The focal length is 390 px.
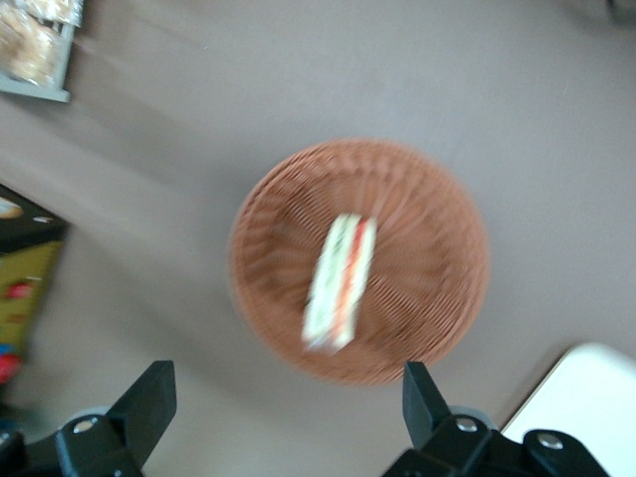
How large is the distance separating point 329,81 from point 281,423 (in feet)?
1.54

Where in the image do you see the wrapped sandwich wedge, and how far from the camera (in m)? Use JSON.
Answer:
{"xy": [341, 283], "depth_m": 0.417}

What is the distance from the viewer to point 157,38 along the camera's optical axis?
46.5 cm

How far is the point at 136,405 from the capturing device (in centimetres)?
11.6

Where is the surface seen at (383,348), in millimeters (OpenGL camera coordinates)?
(83, -139, -490)

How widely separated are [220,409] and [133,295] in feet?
0.69

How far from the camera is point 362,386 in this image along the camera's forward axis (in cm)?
53.5

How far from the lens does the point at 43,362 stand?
0.59 m

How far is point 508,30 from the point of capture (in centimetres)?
42.0

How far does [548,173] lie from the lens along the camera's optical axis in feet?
1.47

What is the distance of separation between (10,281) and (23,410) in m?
0.27

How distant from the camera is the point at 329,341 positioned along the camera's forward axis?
0.40m

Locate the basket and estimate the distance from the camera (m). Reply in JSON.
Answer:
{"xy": [260, 201], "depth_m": 0.441}

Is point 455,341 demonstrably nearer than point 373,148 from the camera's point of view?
No

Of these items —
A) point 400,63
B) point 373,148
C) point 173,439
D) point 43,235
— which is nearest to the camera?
point 373,148

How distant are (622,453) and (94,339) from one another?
74.5 centimetres

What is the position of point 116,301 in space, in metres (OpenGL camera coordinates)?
(-0.285, -0.089, -0.549)

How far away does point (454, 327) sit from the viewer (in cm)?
44.3

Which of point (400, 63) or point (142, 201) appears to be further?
point (142, 201)
